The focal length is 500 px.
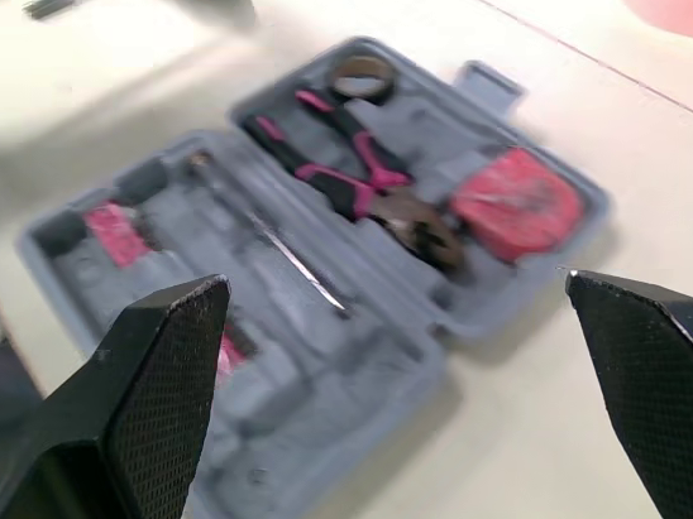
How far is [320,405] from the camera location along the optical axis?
0.690 ft

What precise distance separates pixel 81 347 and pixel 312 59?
21.4 centimetres

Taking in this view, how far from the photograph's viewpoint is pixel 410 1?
380 millimetres

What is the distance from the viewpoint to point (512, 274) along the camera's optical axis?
9.42 inches

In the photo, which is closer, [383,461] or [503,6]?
[383,461]

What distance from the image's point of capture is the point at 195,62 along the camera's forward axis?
350 mm

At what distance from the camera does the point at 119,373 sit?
6.3 centimetres

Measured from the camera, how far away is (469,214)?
0.251 metres

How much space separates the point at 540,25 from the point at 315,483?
34.7cm

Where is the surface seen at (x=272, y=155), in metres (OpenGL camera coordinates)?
(-0.043, 0.060, -0.285)

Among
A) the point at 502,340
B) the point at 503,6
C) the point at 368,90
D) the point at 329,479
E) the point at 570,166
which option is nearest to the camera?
the point at 329,479

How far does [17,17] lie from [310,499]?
426 mm

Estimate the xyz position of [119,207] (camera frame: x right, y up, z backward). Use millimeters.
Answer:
(-122, 28, -268)

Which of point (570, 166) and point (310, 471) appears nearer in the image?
point (310, 471)

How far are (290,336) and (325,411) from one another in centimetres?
3.8

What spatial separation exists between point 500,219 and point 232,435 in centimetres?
16.0

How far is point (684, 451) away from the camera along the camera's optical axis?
0.067 meters

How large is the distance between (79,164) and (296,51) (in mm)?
164

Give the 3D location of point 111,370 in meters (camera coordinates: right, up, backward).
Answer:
(-0.030, -0.014, -0.064)

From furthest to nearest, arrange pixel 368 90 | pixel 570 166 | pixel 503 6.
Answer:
1. pixel 503 6
2. pixel 368 90
3. pixel 570 166

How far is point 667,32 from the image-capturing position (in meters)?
0.351

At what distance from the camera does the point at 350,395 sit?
211 millimetres
